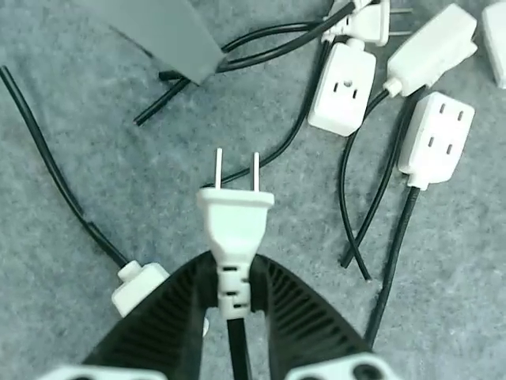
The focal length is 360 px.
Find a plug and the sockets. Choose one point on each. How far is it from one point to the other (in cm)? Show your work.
Plug: at (236, 216), depth ≈ 11.4 cm
Sockets: at (342, 86), depth ≈ 20.8 cm
Difference in the image plane ≈ 8.8 cm
Depth difference = 20.8 - 11.4 = 9.4 cm
Distance = sqrt(difference in the image plane^2 + depth difference^2) = sqrt(8.8^2 + 9.4^2) = 12.9 cm
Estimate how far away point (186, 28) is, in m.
0.087
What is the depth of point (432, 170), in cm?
21.0
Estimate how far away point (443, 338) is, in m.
0.217
